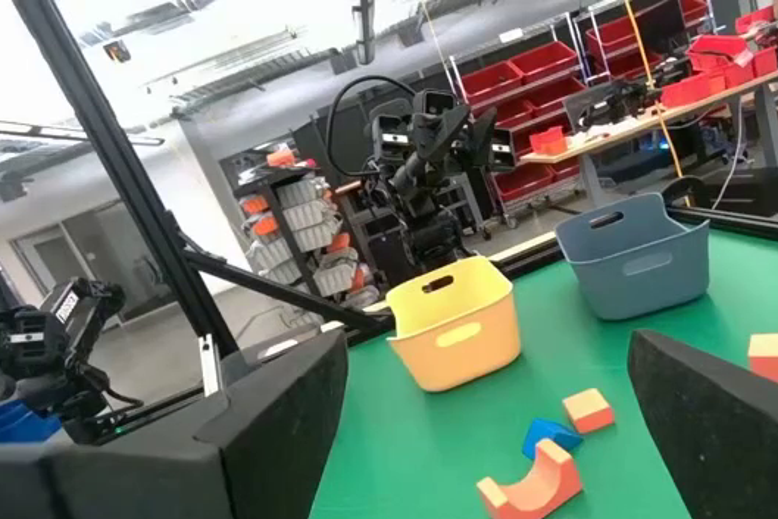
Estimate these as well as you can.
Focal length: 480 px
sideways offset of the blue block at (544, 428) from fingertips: 6.9 centimetres to the right
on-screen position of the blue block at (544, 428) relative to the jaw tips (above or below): below
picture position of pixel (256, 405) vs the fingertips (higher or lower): lower
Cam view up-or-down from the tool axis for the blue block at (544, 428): down
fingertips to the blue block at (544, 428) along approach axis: 19.9 centimetres
